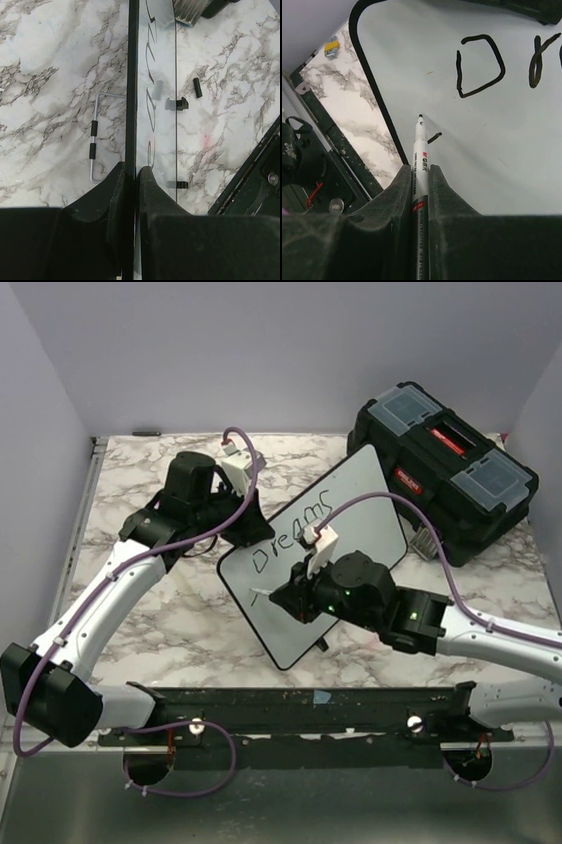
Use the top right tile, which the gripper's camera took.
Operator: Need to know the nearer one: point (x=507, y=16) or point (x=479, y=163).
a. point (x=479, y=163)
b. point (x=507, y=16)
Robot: b. point (x=507, y=16)
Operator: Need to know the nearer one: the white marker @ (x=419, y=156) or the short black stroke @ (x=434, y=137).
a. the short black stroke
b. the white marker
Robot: b. the white marker
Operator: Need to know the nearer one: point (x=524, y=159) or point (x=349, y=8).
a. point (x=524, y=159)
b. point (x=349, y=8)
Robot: a. point (x=524, y=159)
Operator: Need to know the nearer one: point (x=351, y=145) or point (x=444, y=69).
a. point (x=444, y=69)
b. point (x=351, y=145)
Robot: a. point (x=444, y=69)
